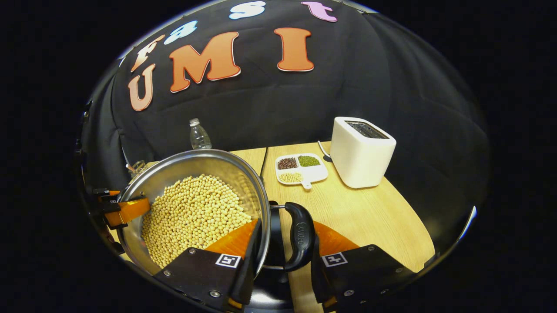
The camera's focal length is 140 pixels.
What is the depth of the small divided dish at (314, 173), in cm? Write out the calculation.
Physical size ≈ 16.5 cm
Opposite edges: (276, 173), (327, 169)
Size in pixels = √((327 - 276)² + (173 - 169)²) = 51 px
Distance from the camera = focal length · physical size / size in pixels = 140 · 16.5 / 51 = 45.3 cm
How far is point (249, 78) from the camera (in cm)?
46.4
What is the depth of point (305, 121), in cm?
61.3
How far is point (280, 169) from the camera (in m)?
0.461
